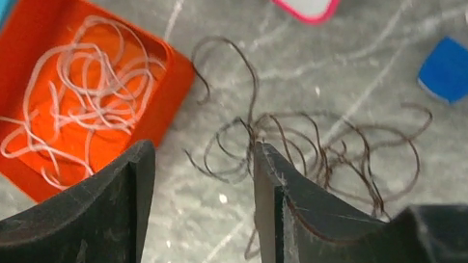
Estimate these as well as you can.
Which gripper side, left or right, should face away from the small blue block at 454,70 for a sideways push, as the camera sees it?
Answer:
left
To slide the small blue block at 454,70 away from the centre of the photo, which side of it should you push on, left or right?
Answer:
left
